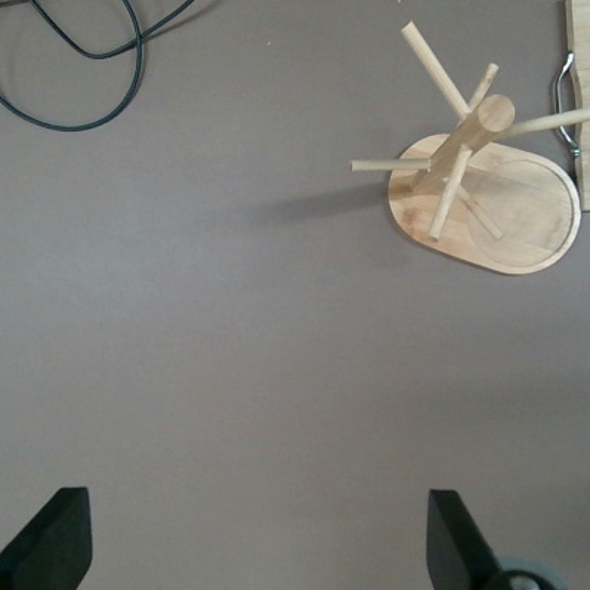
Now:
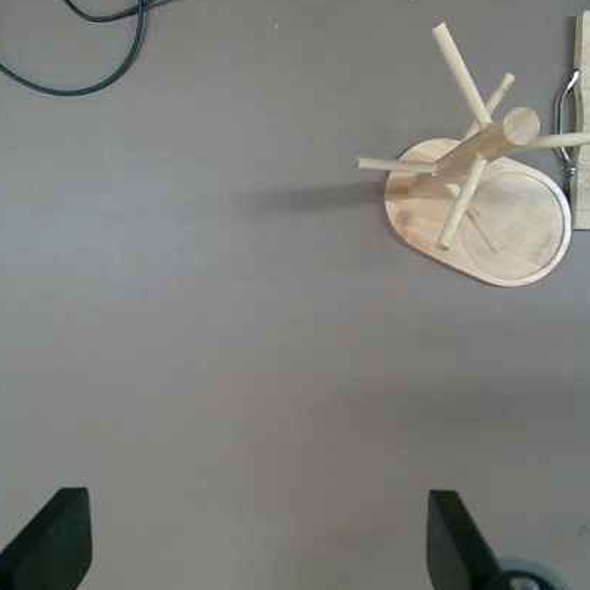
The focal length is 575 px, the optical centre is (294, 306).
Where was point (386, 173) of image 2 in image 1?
[388, 173]
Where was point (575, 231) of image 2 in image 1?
[585, 212]
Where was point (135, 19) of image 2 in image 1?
[134, 52]
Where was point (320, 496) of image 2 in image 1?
[350, 497]
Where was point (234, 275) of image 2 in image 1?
[248, 287]
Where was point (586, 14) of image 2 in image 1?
out of view
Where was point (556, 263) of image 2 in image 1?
[568, 247]
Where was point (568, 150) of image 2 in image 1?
[566, 132]
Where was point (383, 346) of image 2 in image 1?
[401, 344]
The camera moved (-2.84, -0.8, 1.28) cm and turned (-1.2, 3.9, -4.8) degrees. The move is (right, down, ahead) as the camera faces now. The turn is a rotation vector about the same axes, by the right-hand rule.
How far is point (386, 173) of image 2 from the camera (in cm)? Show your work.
Match in image 1: (388, 173)
Lens distortion: small
Without the rotation = (388, 173) rotated by (1.2, -3.9, 4.8) degrees = (360, 168)
Disparity in x = 360 − 386 = -26 px
Pixels from centre = 360 − 294 = 66 px
Depth = (focal length × move right − pixels from centre × move ahead) ÷ disparity = (575 × (-2.84) − 66 × 1.28) ÷ (-26) = (-1633 − 84.48) ÷ (-26) = -1717.48 ÷ (-26) = 66.1 cm
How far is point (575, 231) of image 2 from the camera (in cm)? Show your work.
Match in image 1: (585, 212)
Lens distortion: small
Without the rotation = (585, 212) rotated by (1.2, -3.9, 4.8) degrees = (545, 225)
Disparity in x = 545 − 575 = -30 px
Pixels from centre = 545 − 294 = 251 px
Depth = (focal length × move right − pixels from centre × move ahead) ÷ disparity = (575 × (-2.84) − 251 × 1.28) ÷ (-30) = (-1633 − 321.28) ÷ (-30) = -1954.28 ÷ (-30) = 65.1 cm
